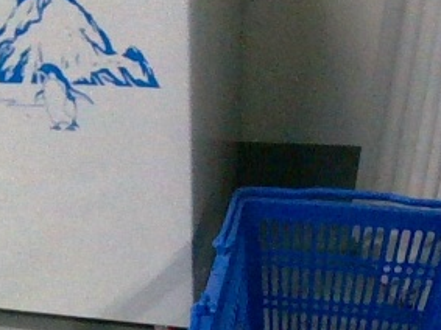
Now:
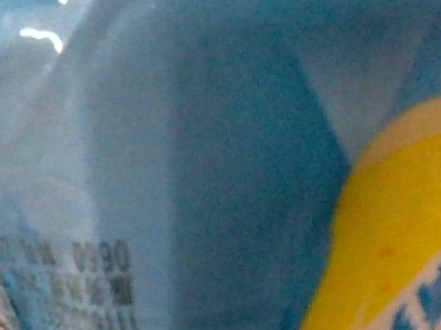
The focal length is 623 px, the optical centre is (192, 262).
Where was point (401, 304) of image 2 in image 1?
out of view
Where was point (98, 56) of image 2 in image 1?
out of view
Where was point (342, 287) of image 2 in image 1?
out of view
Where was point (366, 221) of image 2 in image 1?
out of view
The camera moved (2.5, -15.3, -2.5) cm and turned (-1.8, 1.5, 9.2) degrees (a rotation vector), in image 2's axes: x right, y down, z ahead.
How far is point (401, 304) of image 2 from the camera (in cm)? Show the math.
In image 1: out of view, so can't triangulate
Depth ≈ 6.3 cm
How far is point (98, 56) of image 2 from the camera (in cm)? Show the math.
In image 1: out of view, so can't triangulate
Depth ≈ 5.3 cm
